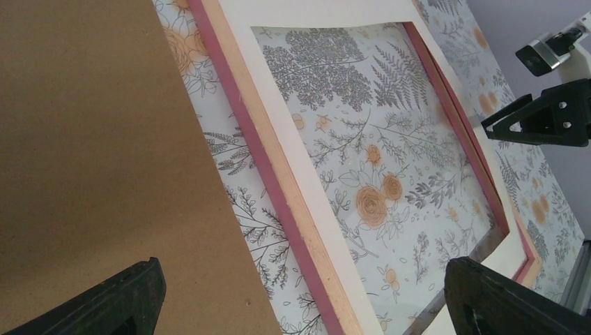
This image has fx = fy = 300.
extra camera distance point (x=407, y=132) compared to the board at (x=90, y=139) = 18.1 centimeters
point (x=161, y=297) camera distance = 9.6 centimeters
foreground pick, point (x=409, y=24) vs point (x=500, y=13) = Point (x=409, y=24)
direct distance point (x=5, y=187)–the board at (x=90, y=139) = 4.4 centimeters
depth gap point (x=390, y=77) vs point (x=408, y=318) = 10.1 centimeters
measured depth of point (x=5, y=187) = 14.9 centimeters
point (x=407, y=132) to point (x=408, y=318) straight line = 19.9 centimeters
